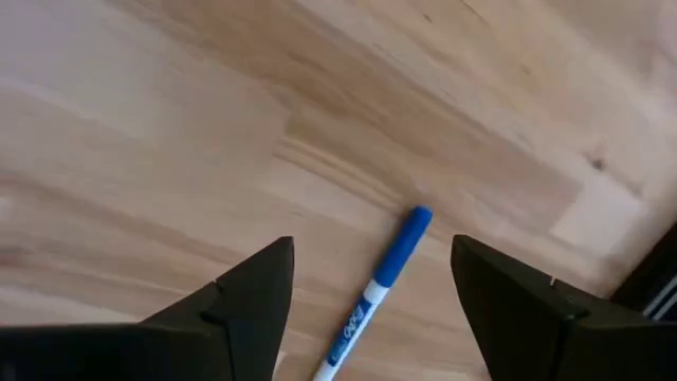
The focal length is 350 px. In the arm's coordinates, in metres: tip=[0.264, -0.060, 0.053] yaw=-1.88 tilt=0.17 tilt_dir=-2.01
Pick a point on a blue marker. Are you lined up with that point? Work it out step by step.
Blue marker: pixel (383, 277)
Where the gripper would land: (342, 178)
Offset right in the image: about 0.022 m
Offset up in the image: about -0.060 m
Image right, in the arm's axes = (cos(yaw), sin(yaw)) = (cos(-1.88), sin(-1.88)) = (-0.304, -0.953)
Image up, in the arm's axes = (-sin(yaw), cos(yaw)) = (0.953, -0.304)
Move = offset right * image right + offset up * image up = 0.022 * (-0.304, -0.953) + (-0.060) * (0.953, -0.304) = (-0.064, -0.003) m
New position = tip + move = (0.264, -0.060) + (-0.064, -0.003) = (0.200, -0.063) m
Distance to move = sqrt((-0.064)^2 + (-0.003)^2) = 0.064 m
Lined up (within 0.02 m)? 0.064 >= 0.02, so no
